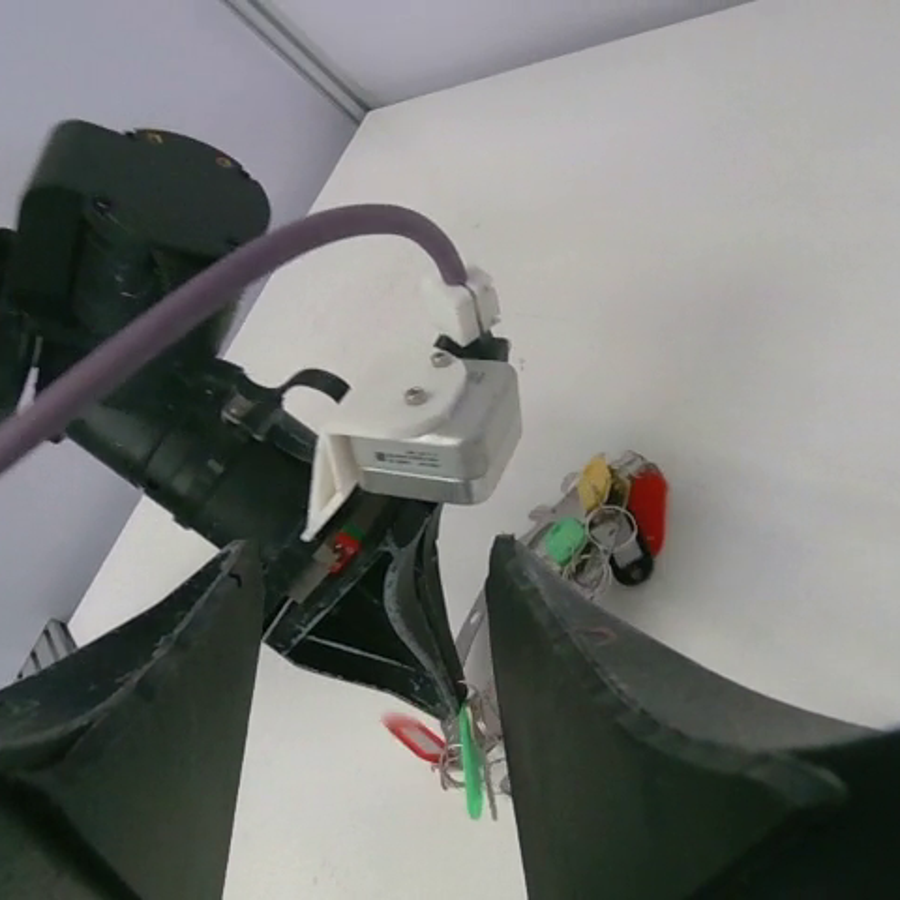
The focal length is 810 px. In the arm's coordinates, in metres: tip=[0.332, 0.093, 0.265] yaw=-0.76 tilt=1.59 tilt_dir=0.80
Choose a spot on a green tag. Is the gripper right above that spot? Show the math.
Green tag: at (467, 762)
Where the gripper would land: (881, 832)
Offset right in the image ≈ -0.128 m
Offset up in the image ≈ 0.041 m
Image right, in the arm's axes = (cos(yaw), sin(yaw)) = (cos(-0.76), sin(-0.76)) = (0.725, -0.689)
Image up, in the arm's axes = (-sin(yaw), cos(yaw)) = (0.689, 0.725)
Move = offset right · image right + offset up · image up = -0.128 · (0.725, -0.689) + 0.041 · (0.689, 0.725) = (-0.065, 0.118) m
New position = tip + move = (0.332, 0.093) + (-0.065, 0.118) = (0.267, 0.211) m
Length of the move = √((-0.065)² + 0.118²) = 0.135 m
Lined up (within 0.02 m)? 0.135 ≥ 0.02, so no
